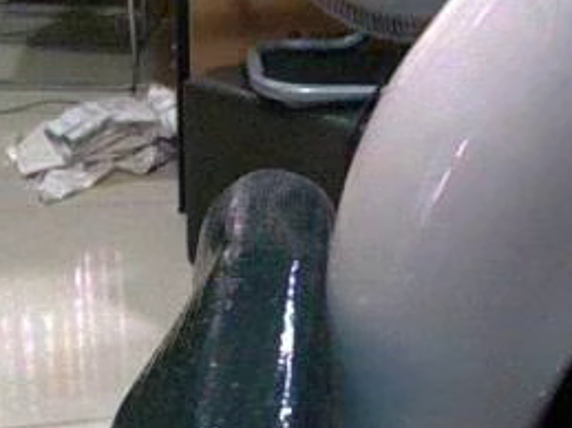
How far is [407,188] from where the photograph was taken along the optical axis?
65 millimetres

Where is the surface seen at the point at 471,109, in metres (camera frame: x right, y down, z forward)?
(0.013, -0.007, 0.061)

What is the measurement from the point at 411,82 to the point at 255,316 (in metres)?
0.02

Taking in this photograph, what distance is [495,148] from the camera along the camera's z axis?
2.35 inches

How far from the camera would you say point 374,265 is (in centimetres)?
6.7

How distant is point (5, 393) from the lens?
105.1 centimetres

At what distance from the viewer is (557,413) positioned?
0.07 meters

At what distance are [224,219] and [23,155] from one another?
1.52m

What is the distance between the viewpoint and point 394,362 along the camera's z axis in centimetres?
6.7

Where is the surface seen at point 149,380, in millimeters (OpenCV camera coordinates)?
(-10, 12, 68)

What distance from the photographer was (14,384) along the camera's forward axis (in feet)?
3.48

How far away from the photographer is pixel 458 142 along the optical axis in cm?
6.2

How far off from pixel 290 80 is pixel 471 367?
1.03m

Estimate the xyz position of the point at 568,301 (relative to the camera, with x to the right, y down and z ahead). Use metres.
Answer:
(0.020, 0.006, 0.062)

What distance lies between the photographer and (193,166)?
1.20m

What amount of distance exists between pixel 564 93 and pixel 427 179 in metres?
0.01
